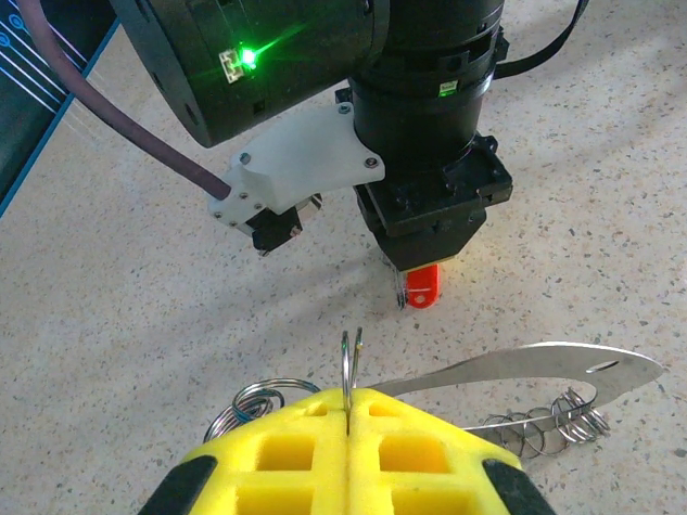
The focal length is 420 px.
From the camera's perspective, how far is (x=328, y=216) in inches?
12.89

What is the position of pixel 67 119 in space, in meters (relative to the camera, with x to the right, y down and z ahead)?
(-0.374, -0.187, 0.567)

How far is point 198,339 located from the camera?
0.31 m

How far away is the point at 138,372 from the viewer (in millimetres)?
319

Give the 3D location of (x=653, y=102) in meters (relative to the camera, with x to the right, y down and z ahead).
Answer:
(0.206, -0.103, 0.277)

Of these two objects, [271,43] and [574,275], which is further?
[574,275]

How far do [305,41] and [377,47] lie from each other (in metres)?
0.03

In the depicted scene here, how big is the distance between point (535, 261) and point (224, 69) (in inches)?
8.54

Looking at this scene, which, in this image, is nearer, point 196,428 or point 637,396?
point 637,396

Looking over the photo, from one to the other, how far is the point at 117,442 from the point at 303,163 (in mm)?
251

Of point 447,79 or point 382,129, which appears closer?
point 447,79

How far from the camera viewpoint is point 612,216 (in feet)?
0.82

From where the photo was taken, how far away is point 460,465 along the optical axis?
0.204 feet

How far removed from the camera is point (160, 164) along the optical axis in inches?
17.34

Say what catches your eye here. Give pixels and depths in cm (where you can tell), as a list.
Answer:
- white bracket (304, 161): 17.9 cm
- small green light (245, 58): 10.0 cm
- purple cable (187, 161)

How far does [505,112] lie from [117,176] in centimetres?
39.6

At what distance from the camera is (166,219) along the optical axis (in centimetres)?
39.4

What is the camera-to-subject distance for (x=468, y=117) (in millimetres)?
165
